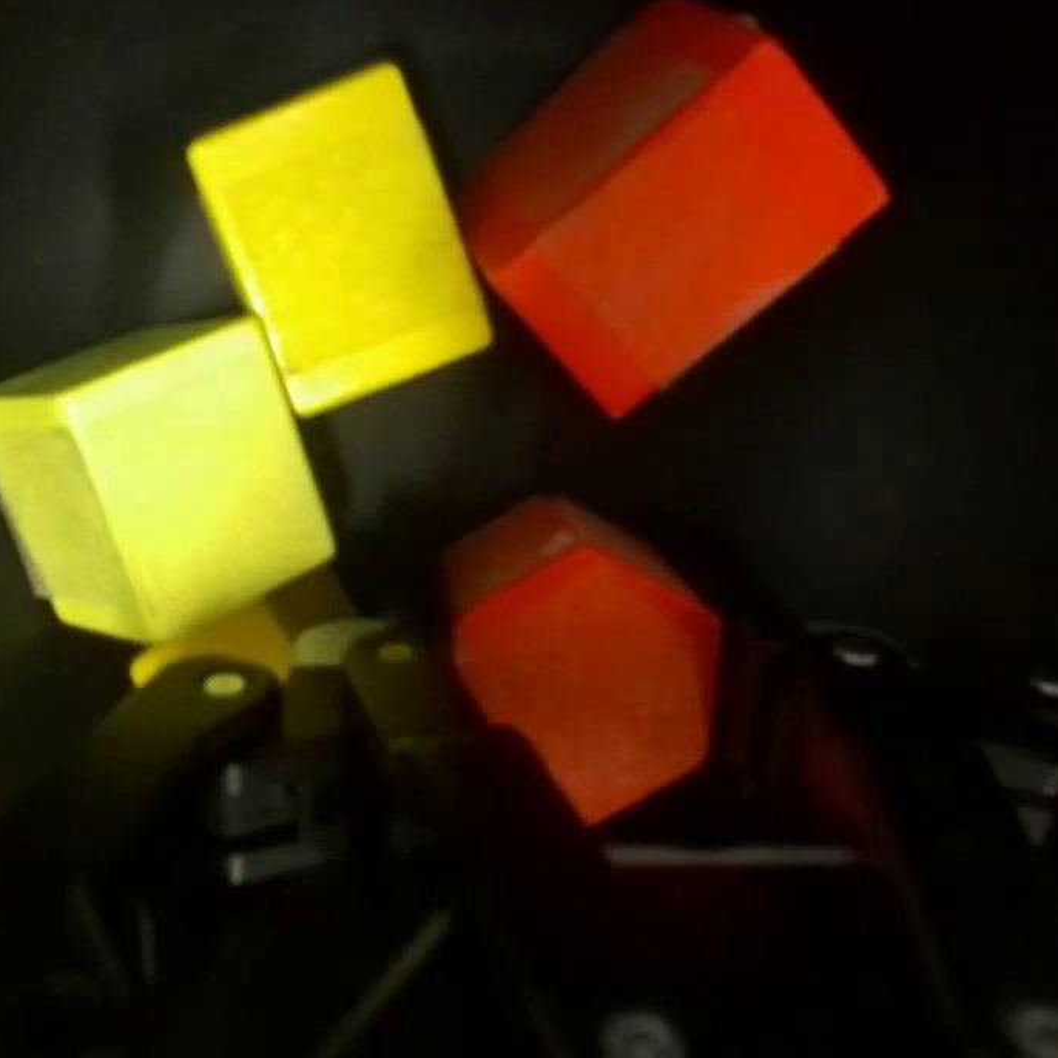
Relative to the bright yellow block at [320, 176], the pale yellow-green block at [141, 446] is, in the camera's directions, 2.2 cm to the left, 3.5 cm down and 0.3 cm back.
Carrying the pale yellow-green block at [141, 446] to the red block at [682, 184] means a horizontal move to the right in the frame.
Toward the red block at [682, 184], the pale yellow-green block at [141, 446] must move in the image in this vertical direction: up.
